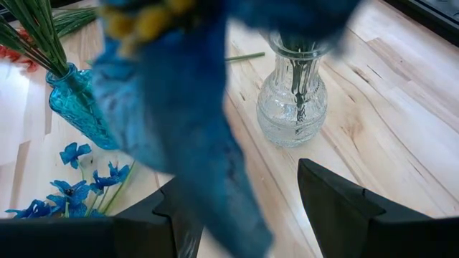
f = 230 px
- Suppose the blue vase located at (72,102) gets flicked horizontally so it leaves the picture as soon as possible. Does it go right or left?
- left
- Suppose the picture were reflected as in a mirror. Where would the green flower stem located at (130,173) sit relative to the gripper, right or left?
- right
